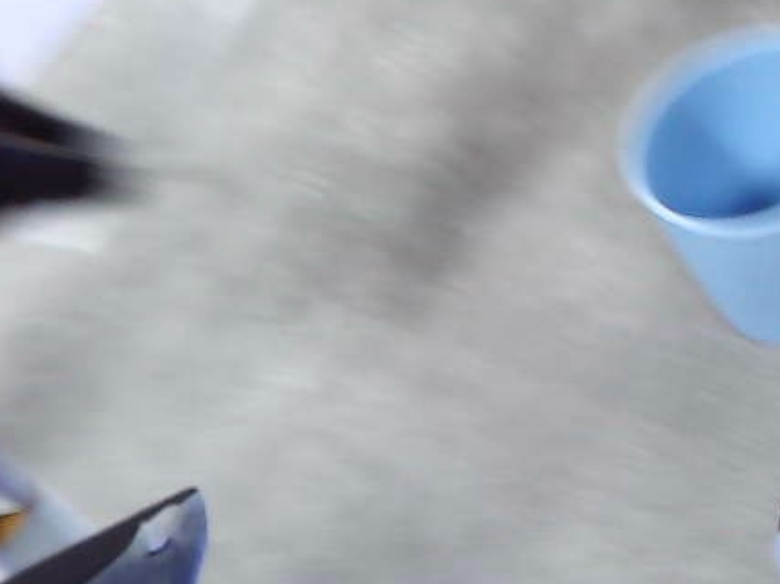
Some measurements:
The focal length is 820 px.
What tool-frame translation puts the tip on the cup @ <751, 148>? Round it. Right 10 centimeters, up 3 centimeters and forward 22 centimeters
